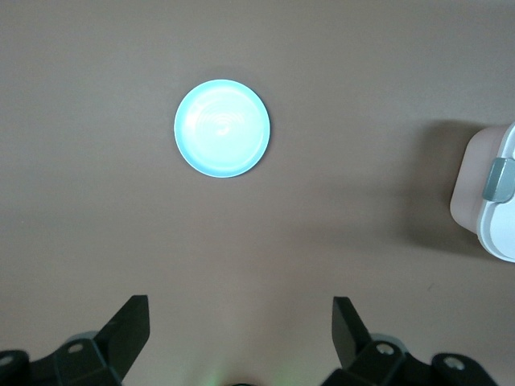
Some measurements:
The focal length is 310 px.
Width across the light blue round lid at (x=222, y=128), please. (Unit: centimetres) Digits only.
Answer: 18.4
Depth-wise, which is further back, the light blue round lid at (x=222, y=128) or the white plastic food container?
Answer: light blue round lid
